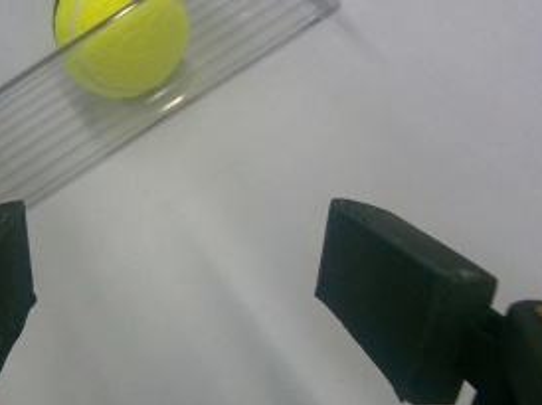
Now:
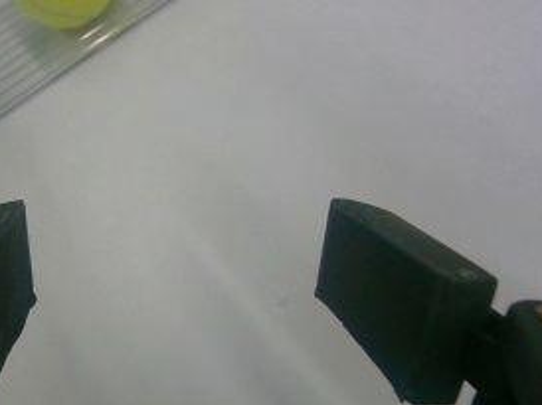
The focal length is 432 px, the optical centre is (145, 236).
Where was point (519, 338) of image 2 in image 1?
on the gripper
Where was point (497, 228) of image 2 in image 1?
out of view
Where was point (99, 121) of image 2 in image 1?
[159, 213]
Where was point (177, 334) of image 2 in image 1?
out of view
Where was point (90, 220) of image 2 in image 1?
[148, 338]
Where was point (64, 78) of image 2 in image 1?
[118, 152]
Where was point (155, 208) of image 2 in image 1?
[223, 333]
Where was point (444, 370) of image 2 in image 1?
on the gripper
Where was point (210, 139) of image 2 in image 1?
[288, 252]
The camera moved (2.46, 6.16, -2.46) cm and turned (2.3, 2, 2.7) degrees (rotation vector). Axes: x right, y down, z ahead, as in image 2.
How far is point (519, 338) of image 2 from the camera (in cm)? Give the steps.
Match in image 1: it moves with the camera, so can't triangulate
Depth ≈ 6.1 cm
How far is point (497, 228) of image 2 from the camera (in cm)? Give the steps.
Match in image 1: out of view, so can't triangulate
Depth ≈ 16.8 cm
